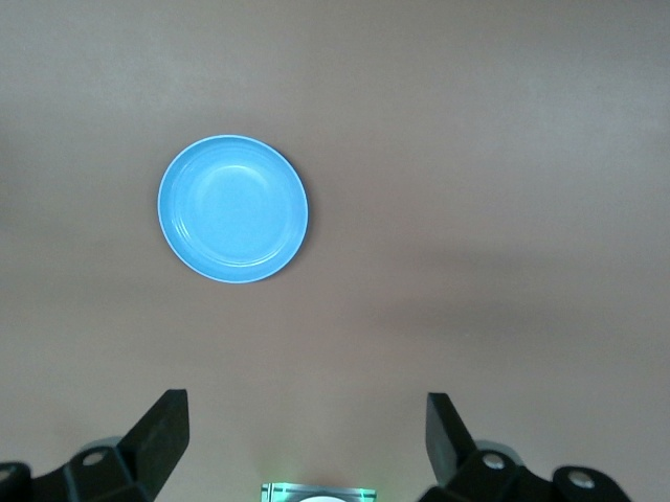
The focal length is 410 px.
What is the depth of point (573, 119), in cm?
53.1
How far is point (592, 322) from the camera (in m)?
0.599
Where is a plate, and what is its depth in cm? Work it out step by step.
Location: (233, 223)
Opposite edges: (158, 209), (308, 209)
Span in pixels = 308 - 158 = 150 px
Actual span ~ 20.0 cm
Depth = focal length * actual span / span in pixels = 410 * 20.0 / 150 = 54.7 cm
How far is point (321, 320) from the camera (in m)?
0.599
